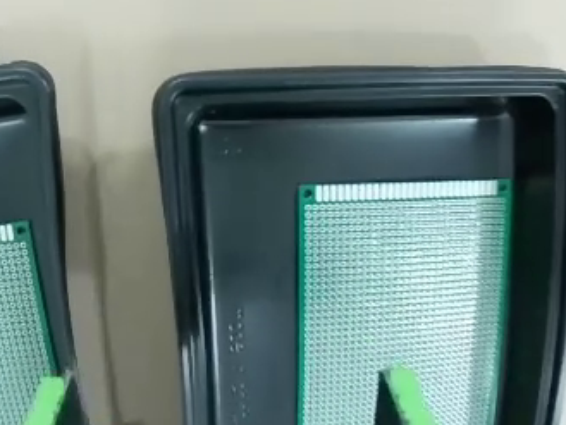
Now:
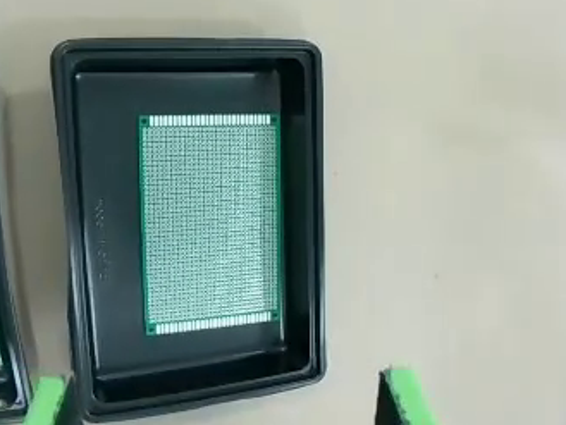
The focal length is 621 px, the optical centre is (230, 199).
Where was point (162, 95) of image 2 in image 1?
[334, 154]
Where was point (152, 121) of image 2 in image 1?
[319, 193]
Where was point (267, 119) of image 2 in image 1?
[494, 188]
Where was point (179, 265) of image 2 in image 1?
[352, 397]
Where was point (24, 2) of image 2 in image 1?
[118, 12]
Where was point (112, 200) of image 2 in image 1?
[257, 312]
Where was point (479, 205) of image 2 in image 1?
out of view
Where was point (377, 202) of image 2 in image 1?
out of view
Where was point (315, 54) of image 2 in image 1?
out of view
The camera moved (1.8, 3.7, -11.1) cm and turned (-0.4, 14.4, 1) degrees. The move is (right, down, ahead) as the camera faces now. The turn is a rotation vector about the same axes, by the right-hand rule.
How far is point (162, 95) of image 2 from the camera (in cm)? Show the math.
Match in image 1: (334, 154)
Lens distortion: small
With the camera's turn undone = (334, 154) rotated by (0.4, -14.4, -1) degrees = (176, 150)
Disparity in y = 150 − 95 = 55 px
Pixels from centre = 150 − 199 = -49 px
Depth = (focal length × move down − pixels from centre × move ahead) / disparity = (621 × 3.7 − (-49) × (-11.1)) / 55 = (2297.7 − 543.9) / 55 = 1753.8 / 55 = 31.9 cm
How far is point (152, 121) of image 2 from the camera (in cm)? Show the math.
Match in image 1: (319, 193)
Lens distortion: small
With the camera's turn undone = (319, 193) rotated by (0.4, -14.4, -1) degrees = (162, 188)
Disparity in y = 188 − 121 = 67 px
Pixels from centre = 188 − 199 = -11 px
Depth = (focal length × move down − pixels from centre × move ahead) / disparity = (621 × 3.7 − (-11) × (-11.1)) / 67 = (2297.7 − 122.1) / 67 = 2175.6 / 67 = 32.5 cm
